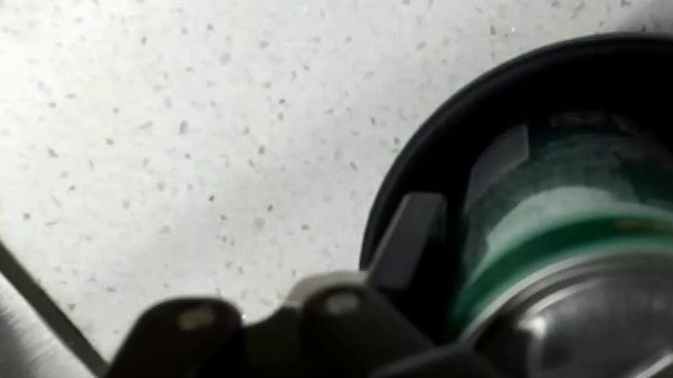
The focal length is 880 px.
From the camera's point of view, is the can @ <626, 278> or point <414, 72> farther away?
Point <414, 72>
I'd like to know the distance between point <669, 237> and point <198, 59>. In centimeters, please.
17.1 cm
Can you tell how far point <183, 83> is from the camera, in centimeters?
26.4 cm
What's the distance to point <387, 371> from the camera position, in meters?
0.101 m
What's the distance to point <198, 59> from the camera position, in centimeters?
26.1 cm
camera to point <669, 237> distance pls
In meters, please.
0.120 m
